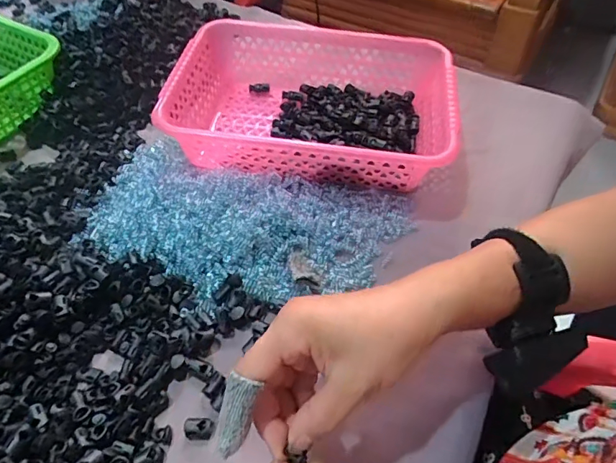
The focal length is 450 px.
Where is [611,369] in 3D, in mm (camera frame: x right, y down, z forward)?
(273, 124, 421)

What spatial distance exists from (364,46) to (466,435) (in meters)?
0.45

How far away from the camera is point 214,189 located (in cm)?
45.1

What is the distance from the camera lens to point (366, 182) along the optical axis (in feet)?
1.60

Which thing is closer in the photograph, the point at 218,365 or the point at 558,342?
the point at 558,342

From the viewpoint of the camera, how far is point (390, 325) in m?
0.27

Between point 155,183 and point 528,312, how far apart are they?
1.174 feet

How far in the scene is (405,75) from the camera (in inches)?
22.67

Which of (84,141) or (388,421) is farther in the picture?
(84,141)

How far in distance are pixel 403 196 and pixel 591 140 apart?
0.30m

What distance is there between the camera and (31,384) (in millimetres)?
350

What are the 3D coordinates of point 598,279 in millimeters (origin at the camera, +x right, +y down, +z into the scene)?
(200, 33, 322)

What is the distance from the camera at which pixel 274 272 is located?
42.5cm

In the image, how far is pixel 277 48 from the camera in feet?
1.91

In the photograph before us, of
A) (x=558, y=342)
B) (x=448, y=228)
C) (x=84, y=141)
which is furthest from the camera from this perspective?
(x=84, y=141)

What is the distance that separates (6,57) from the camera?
0.63 metres

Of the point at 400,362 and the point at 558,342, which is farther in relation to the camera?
the point at 558,342

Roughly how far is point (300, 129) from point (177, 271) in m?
0.23

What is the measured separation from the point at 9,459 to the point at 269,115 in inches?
17.29

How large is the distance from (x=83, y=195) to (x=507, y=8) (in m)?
1.10

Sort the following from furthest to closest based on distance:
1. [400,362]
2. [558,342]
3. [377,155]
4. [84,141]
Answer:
[84,141] > [377,155] > [558,342] > [400,362]

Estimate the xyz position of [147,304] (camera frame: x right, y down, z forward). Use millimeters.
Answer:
(-142, 65, 396)

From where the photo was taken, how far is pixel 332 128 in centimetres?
51.7
